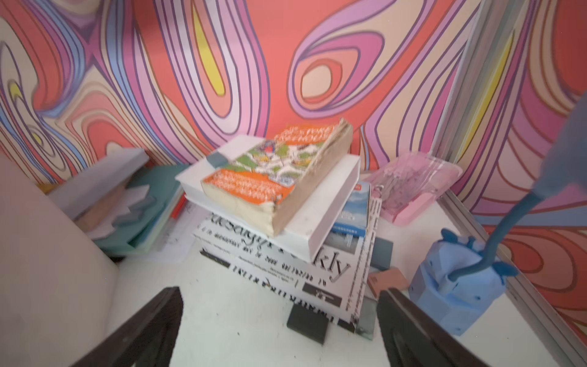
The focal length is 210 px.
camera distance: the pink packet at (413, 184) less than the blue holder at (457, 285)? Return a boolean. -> false
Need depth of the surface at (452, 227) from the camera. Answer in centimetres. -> Somewhere near 32.3 centimeters.
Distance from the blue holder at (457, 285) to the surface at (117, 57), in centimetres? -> Close to 61.4 centimeters.
